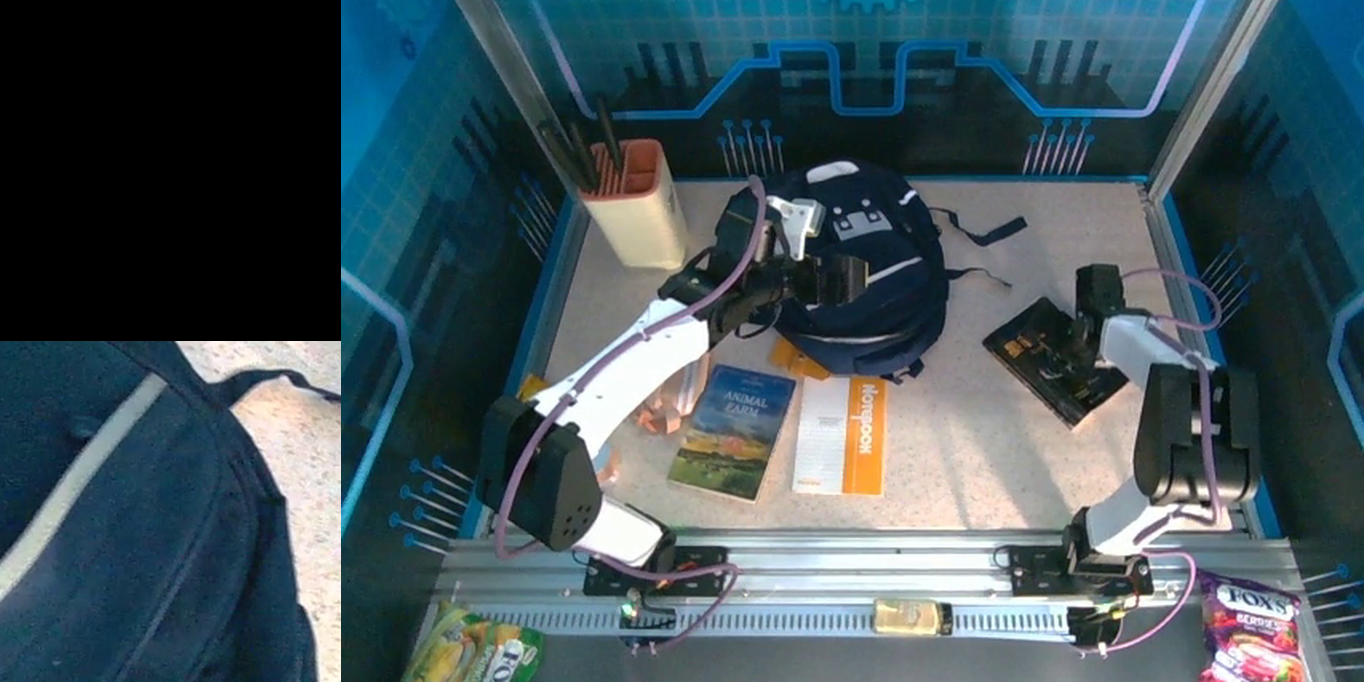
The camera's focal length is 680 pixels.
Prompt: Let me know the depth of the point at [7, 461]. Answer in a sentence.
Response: The point at [7, 461] is at a depth of 27.5 cm.

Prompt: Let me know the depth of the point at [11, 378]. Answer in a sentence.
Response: The point at [11, 378] is at a depth of 28.8 cm.

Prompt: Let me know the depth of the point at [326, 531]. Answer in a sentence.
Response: The point at [326, 531] is at a depth of 41.0 cm.

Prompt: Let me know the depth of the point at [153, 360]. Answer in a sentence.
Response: The point at [153, 360] is at a depth of 34.5 cm.

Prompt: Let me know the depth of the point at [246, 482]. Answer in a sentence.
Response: The point at [246, 482] is at a depth of 31.7 cm.

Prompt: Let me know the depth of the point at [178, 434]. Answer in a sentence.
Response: The point at [178, 434] is at a depth of 30.7 cm.

